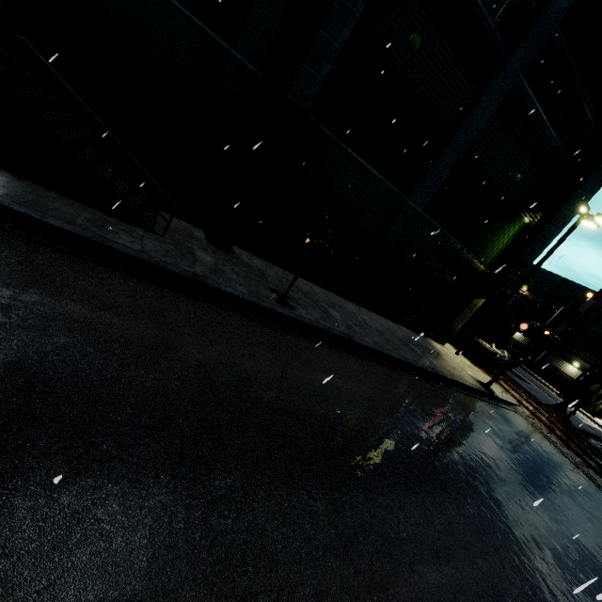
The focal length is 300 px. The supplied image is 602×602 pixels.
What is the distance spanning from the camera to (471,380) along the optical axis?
48.2ft

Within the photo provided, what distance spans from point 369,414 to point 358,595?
3657 mm

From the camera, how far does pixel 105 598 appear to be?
87.7 inches

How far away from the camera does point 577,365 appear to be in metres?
39.3

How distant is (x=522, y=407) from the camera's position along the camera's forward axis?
16.4m

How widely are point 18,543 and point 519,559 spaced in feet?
24.3

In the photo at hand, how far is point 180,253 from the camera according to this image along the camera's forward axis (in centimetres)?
765

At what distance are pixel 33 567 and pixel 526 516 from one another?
903cm

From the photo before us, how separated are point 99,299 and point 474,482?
860 cm

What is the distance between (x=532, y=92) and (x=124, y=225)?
1591cm

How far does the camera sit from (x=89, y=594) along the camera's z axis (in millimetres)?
2201

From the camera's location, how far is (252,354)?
614cm

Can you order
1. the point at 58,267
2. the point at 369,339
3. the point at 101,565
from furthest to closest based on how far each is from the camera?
the point at 369,339 → the point at 58,267 → the point at 101,565

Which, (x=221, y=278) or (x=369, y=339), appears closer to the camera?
(x=221, y=278)

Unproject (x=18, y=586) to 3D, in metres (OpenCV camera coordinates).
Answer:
(-1.93, 1.95, 2.05)

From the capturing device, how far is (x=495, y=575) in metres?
4.73

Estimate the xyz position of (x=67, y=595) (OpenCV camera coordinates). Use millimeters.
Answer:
(-1659, 2093, 2137)

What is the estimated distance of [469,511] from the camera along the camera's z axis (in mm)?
5809

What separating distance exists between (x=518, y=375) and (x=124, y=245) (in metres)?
34.7

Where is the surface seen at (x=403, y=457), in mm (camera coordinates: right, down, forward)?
(2081, 3165, 6082)

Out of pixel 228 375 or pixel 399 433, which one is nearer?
pixel 228 375

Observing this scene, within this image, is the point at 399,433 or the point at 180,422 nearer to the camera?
the point at 180,422

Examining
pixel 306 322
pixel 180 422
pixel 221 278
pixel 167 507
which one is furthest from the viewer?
pixel 306 322
